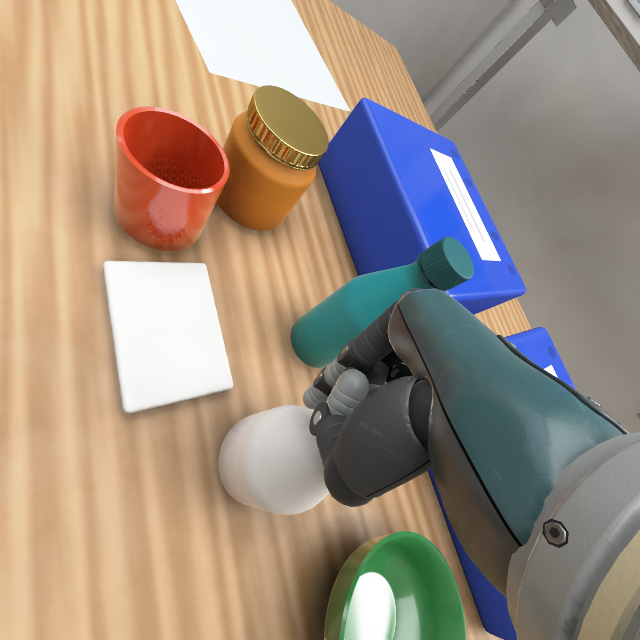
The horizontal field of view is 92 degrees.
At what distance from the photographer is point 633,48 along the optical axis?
0.828 m

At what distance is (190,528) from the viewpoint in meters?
0.218

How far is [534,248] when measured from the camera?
149.2 centimetres

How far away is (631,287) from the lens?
1.244 meters

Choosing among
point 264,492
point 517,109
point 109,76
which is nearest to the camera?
point 264,492

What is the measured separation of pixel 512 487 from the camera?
2.44 inches

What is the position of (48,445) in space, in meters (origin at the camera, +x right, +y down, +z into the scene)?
(-0.170, 0.079, 0.193)

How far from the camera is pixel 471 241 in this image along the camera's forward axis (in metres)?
0.399

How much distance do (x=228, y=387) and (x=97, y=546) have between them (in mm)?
123

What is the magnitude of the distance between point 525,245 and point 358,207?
1.492m

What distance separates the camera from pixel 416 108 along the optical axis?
0.795 m

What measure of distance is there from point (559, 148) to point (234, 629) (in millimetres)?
1900

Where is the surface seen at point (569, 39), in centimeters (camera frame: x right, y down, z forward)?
(106.9, -120.1, 132.4)

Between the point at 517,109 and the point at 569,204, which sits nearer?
the point at 569,204

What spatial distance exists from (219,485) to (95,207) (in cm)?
25.1

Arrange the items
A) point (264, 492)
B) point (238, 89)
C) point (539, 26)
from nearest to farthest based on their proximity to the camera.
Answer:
point (264, 492) < point (238, 89) < point (539, 26)

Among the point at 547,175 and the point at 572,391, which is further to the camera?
the point at 547,175

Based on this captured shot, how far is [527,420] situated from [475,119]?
2.076m

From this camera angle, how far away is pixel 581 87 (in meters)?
1.308

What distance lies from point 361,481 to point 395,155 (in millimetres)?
370

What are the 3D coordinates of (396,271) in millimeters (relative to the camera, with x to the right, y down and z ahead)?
(56, -36, 228)

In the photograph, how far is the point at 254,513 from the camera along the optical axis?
9.59 inches

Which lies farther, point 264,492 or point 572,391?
point 264,492
